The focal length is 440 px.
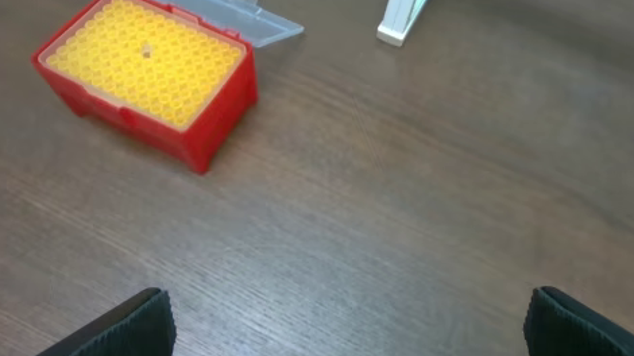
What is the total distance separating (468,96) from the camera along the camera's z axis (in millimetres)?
372

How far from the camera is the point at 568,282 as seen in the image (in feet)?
0.996

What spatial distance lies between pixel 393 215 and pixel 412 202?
0.059 feet

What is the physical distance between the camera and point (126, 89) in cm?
29.5

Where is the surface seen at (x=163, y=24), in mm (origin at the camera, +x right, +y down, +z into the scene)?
(-109, -109, 319)

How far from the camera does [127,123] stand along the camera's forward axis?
30.8 cm

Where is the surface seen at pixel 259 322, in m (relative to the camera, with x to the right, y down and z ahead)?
(-0.036, 0.092, 0.289)

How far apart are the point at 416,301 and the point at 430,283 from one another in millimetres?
16

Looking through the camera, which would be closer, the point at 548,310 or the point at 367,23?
the point at 548,310

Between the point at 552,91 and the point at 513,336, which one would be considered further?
the point at 552,91

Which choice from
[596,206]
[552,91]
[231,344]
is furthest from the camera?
[552,91]

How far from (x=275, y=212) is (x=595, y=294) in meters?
0.233

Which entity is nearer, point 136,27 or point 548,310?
point 548,310

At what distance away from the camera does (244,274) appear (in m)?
0.302

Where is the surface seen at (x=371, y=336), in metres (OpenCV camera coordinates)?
(0.036, 0.102, 0.286)

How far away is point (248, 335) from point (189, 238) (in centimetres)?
7.7

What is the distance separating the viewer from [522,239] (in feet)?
1.039

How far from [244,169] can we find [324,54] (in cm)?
12.9

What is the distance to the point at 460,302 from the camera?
297 mm

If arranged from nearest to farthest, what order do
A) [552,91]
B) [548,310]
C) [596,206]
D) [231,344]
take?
[548,310] < [231,344] < [596,206] < [552,91]

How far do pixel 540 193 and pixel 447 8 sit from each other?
0.665 ft

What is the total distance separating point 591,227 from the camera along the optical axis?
1.057 feet

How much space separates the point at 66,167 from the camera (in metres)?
0.331
